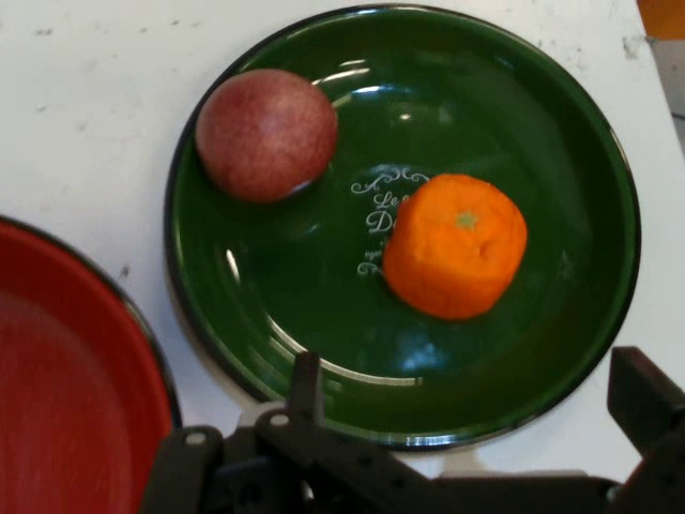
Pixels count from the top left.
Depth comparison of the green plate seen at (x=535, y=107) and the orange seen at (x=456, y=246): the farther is the green plate.
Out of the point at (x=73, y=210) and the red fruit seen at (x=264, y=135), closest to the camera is the red fruit seen at (x=264, y=135).
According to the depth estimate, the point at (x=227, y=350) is 28 centimeters from the camera.
